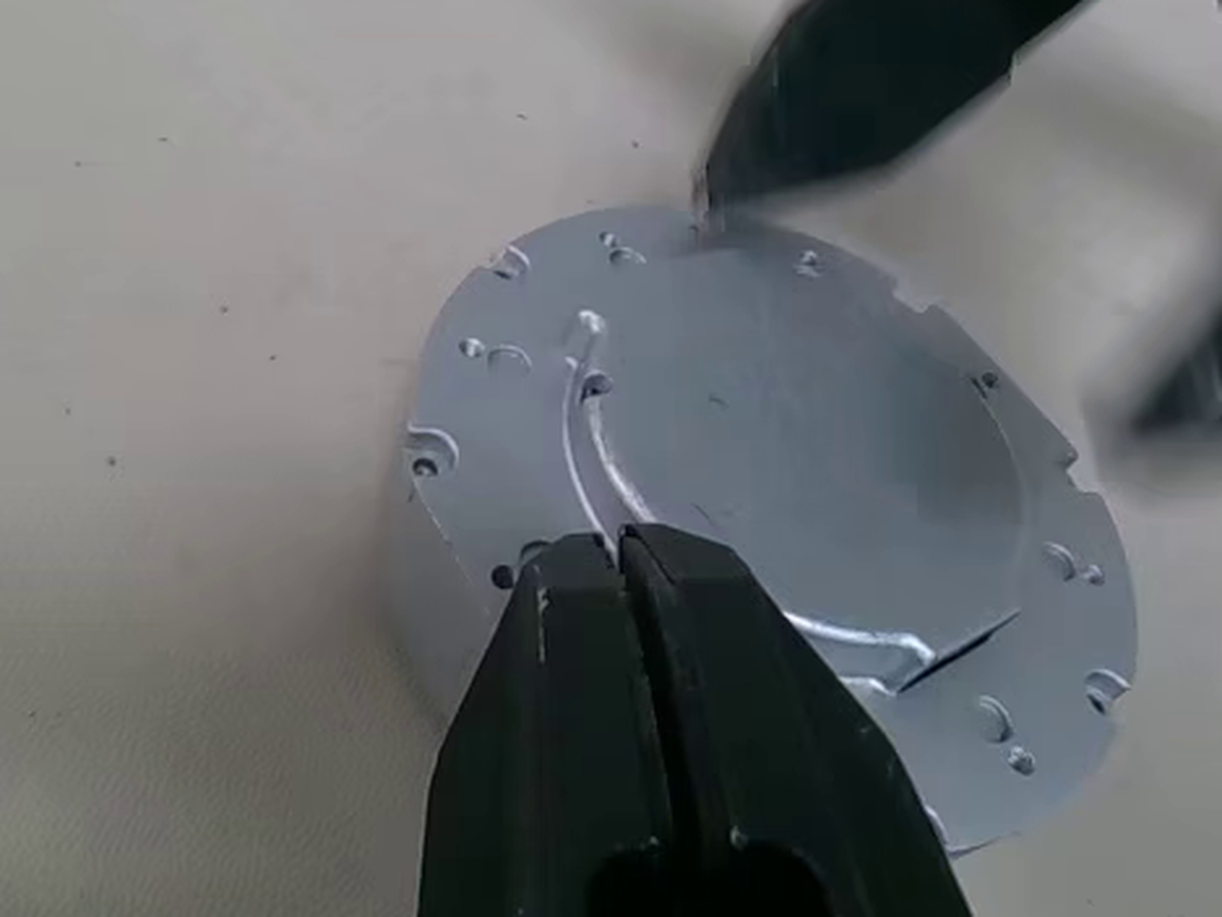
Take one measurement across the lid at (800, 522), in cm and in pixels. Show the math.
Actual span ≈ 10.0 cm
Edges: (407, 412), (1134, 617)
Span in the image = √((1134 - 407)² + (617 - 412)²) = 755 px
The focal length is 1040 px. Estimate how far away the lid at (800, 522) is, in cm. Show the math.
Depth = focal length · actual span / span in the image = 1040 · 10.0 / 755 = 13.8 cm
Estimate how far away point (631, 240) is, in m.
0.151
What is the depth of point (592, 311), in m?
0.142
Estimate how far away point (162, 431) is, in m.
0.143
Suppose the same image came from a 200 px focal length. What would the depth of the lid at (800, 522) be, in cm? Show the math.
Depth = focal length · actual span / span in the image = 200 · 10.0 / 755 = 2.6 cm
